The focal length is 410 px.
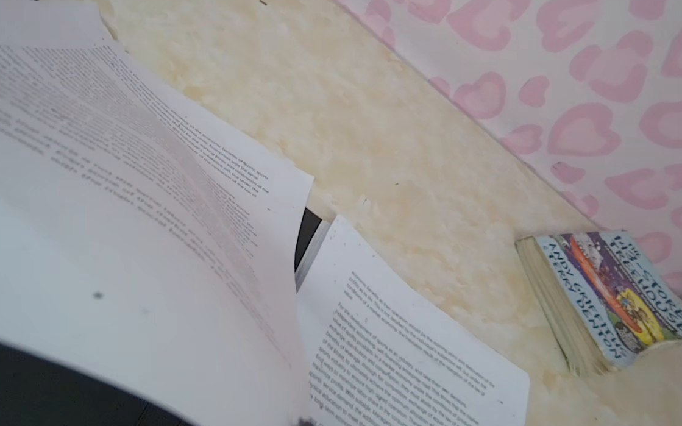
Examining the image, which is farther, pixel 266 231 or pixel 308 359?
pixel 266 231

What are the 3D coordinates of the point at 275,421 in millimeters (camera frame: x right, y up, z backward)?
(-14, -41, -84)

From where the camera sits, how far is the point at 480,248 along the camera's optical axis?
0.422 metres

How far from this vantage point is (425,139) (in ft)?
1.492

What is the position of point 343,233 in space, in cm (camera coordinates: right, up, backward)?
(0.0, -1.5, -32.5)

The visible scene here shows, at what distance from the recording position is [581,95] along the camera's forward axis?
505mm

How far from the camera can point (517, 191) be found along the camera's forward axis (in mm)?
505

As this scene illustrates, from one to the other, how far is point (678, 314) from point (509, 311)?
0.761 feet

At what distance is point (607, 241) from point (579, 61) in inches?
7.67

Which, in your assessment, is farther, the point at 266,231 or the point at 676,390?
the point at 676,390

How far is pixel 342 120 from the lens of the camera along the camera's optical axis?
1.301 ft

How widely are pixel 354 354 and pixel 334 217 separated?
103 mm

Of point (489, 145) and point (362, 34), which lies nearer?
point (362, 34)

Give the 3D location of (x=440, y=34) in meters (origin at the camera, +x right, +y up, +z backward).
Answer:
(0.115, 0.199, -0.506)

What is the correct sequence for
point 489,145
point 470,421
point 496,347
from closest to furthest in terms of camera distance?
point 470,421, point 496,347, point 489,145

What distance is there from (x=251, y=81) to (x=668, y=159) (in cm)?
48.7

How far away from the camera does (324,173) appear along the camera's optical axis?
35.4 cm

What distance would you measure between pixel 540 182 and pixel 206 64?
421mm

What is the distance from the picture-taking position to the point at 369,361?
0.296m

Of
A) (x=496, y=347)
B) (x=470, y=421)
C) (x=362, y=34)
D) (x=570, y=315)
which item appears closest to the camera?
(x=470, y=421)

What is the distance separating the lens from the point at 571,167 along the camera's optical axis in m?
0.565

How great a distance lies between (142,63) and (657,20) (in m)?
0.485

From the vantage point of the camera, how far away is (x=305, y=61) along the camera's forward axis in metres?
0.405
